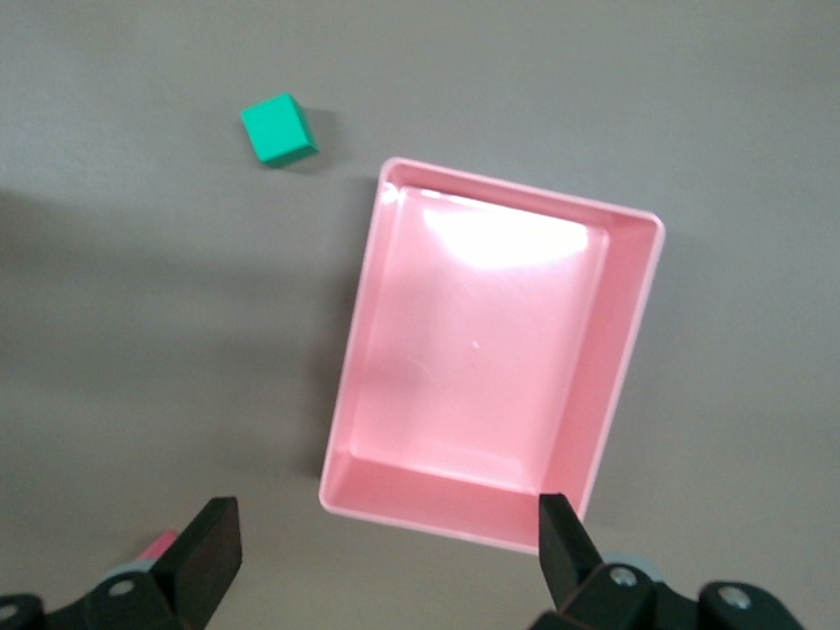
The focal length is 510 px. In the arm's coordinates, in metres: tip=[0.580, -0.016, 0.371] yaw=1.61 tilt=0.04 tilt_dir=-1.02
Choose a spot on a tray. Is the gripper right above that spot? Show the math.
Tray: pixel (503, 295)
Going straight down, the gripper lands at: (421, 325)
Error right in the image ≈ 0.085 m
Error up in the image ≈ 0.031 m
Image right, in the arm's axes = (cos(yaw), sin(yaw)) = (cos(1.61), sin(1.61)) = (-0.039, 0.999)
Image up, in the arm's axes = (-sin(yaw), cos(yaw)) = (-0.999, -0.039)
Move = error right * image right + error up * image up = 0.085 * (-0.039, 0.999) + 0.031 * (-0.999, -0.039) = (-0.034, 0.084) m
New position = tip + move = (0.580, -0.016) + (-0.034, 0.084) = (0.546, 0.068) m
Length of the move = sqrt((-0.034)^2 + 0.084^2) = 0.091 m
Lined up (within 0.02 m)? 0.091 >= 0.02, so no
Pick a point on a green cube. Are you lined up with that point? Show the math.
Green cube: pixel (276, 124)
Going straight down, the gripper lands at: (421, 325)
Error right in the image ≈ -0.130 m
Error up in the image ≈ 0.195 m
Image right, in the arm's axes = (cos(yaw), sin(yaw)) = (cos(1.61), sin(1.61)) = (-0.039, 0.999)
Image up, in the arm's axes = (-sin(yaw), cos(yaw)) = (-0.999, -0.039)
Move = error right * image right + error up * image up = -0.130 * (-0.039, 0.999) + 0.195 * (-0.999, -0.039) = (-0.190, -0.137) m
New position = tip + move = (0.580, -0.016) + (-0.190, -0.137) = (0.390, -0.153) m
Length of the move = sqrt((-0.190)^2 + (-0.137)^2) = 0.234 m
Lined up (within 0.02 m)? 0.234 >= 0.02, so no
